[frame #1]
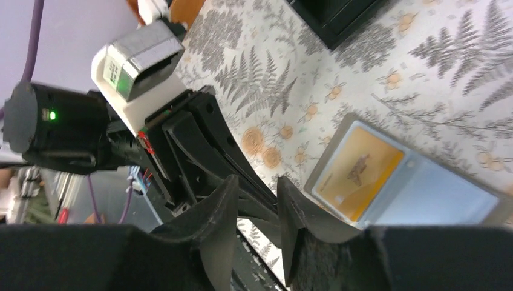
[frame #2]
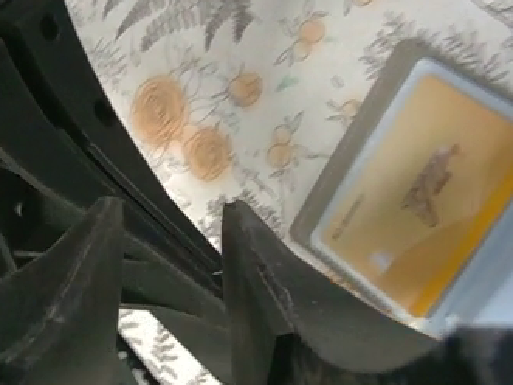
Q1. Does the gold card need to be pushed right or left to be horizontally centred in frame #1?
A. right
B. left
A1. B. left

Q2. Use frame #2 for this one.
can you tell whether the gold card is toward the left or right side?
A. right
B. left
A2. A. right

